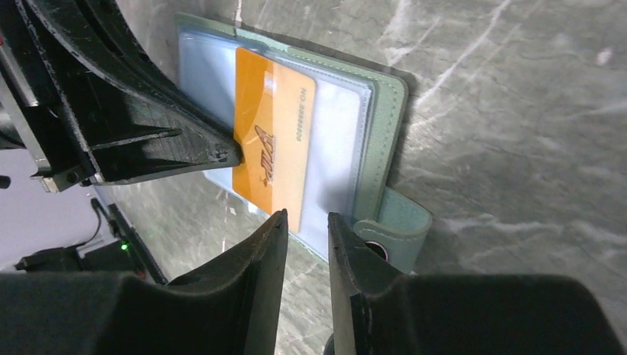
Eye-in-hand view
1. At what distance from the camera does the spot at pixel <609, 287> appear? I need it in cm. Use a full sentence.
The camera is separated from the spot at pixel <609, 287> by 8.8 cm.
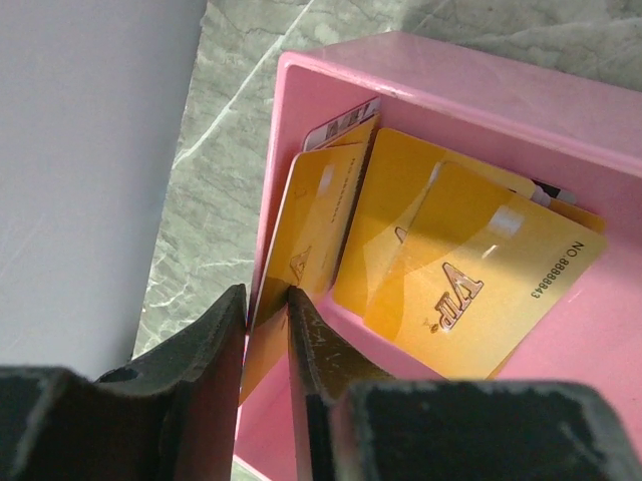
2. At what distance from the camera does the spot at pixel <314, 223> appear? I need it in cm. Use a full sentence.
The camera is separated from the spot at pixel <314, 223> by 14.0 cm.
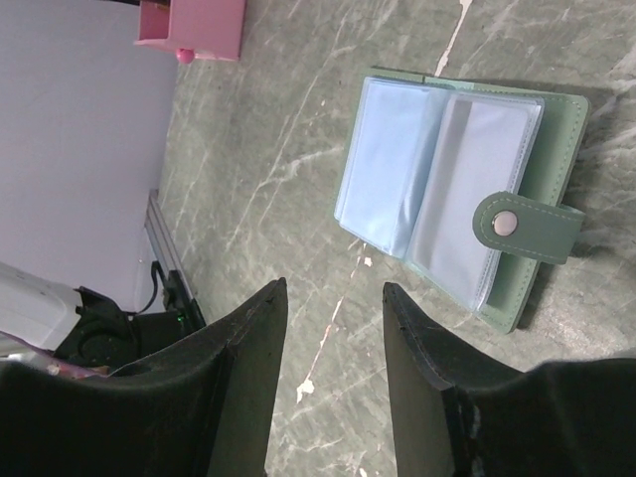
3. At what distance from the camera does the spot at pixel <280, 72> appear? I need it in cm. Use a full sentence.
The camera is separated from the spot at pixel <280, 72> by 38.2 cm.
